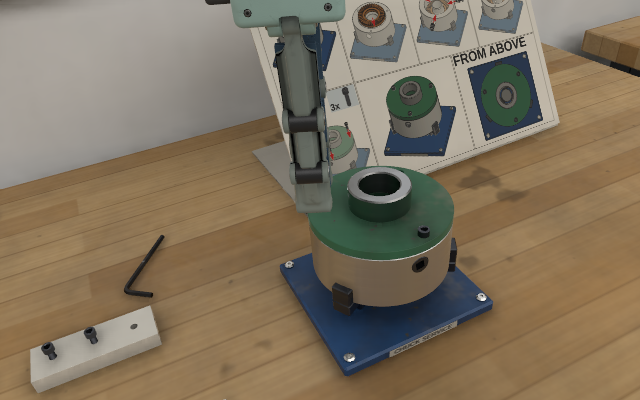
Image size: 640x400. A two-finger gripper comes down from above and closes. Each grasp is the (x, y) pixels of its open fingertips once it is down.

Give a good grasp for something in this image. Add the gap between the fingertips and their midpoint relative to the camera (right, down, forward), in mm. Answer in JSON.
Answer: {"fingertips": [[69, 328], [107, 376]], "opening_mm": 81, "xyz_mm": [-215, 140, 476]}

